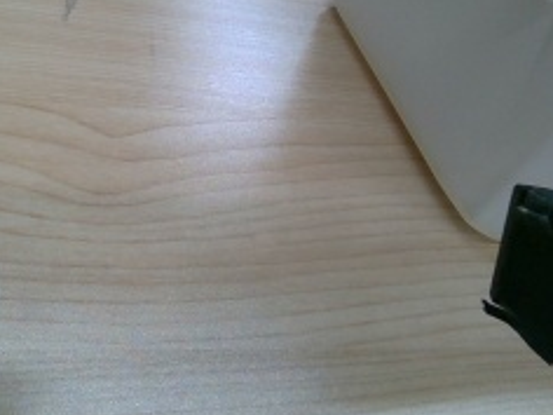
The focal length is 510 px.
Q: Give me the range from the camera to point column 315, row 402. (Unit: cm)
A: ~12.2 centimetres.
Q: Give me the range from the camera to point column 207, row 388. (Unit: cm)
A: ~11.6 centimetres.
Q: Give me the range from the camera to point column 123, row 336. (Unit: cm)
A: ~11.7 centimetres.
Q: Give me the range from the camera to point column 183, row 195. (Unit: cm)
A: ~15.0 centimetres.
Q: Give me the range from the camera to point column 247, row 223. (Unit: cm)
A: ~15.0 centimetres.
